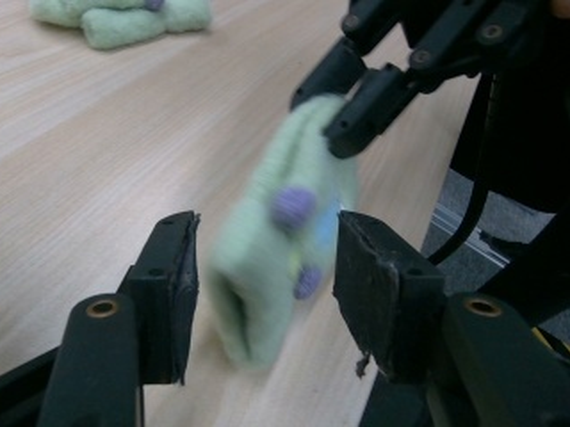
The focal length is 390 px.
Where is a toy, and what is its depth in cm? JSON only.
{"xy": [120, 22], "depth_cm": 23.1}
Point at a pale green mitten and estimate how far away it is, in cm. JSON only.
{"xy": [269, 264], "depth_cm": 13.9}
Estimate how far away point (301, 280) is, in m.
0.158
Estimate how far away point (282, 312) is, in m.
0.145
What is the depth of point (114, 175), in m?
0.185
